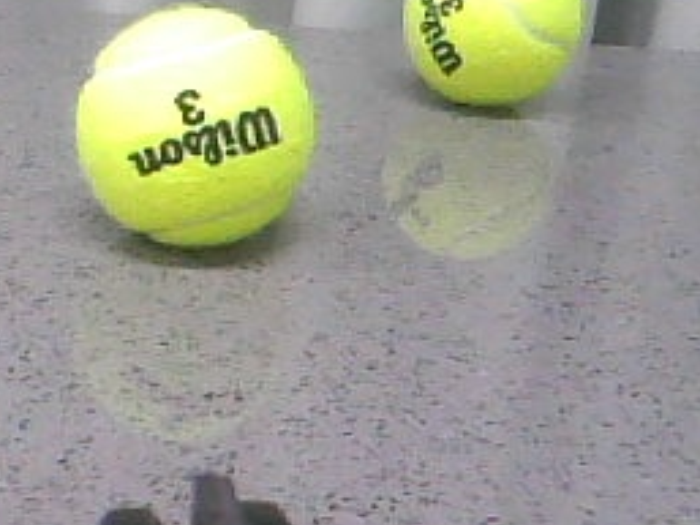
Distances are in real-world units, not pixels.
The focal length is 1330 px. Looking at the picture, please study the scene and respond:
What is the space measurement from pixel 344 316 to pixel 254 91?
0.215ft

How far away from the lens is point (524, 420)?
0.316 m

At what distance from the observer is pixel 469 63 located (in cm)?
52.1

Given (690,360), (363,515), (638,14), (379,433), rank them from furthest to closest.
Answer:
(638,14), (690,360), (379,433), (363,515)

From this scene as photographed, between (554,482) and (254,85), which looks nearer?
(554,482)

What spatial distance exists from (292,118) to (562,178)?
0.142 metres

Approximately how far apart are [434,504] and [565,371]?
0.075 m

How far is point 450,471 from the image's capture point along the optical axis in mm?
291

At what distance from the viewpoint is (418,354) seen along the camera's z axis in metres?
0.341

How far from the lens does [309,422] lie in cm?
30.4

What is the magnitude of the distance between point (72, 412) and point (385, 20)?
1.373 feet

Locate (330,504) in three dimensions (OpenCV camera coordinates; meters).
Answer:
(-0.004, 0.050, 0.274)

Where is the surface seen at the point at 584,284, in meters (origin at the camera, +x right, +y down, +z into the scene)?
(0.066, 0.006, 0.393)

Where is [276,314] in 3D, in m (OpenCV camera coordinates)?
(-0.019, 0.014, 0.354)

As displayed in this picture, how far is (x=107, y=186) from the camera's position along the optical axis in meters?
0.369

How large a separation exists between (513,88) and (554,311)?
17.6cm

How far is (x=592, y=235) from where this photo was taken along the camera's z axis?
0.428 meters

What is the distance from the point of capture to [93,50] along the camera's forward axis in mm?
585

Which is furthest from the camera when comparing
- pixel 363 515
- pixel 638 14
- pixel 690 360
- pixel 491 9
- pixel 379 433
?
pixel 638 14

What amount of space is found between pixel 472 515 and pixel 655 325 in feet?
0.377

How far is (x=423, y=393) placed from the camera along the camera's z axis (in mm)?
322

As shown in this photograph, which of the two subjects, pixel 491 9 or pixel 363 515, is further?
pixel 491 9
